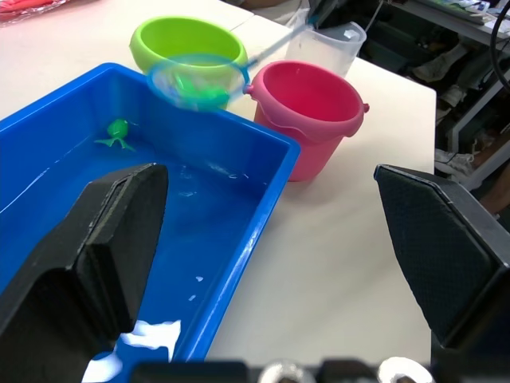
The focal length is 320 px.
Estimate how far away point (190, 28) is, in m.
0.357
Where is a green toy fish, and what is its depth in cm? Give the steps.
Location: (119, 132)
Edge pixels: (114, 143), (118, 118)
Size in pixels = √((118 − 114)² + (143 − 118)²) = 25 px
Physical size ≈ 2.4 cm
Distance = focal length × physical size ÷ size in pixels = 320 × 2.4 ÷ 25 = 30.7 cm
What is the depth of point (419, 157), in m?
0.458
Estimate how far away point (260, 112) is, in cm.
30.8
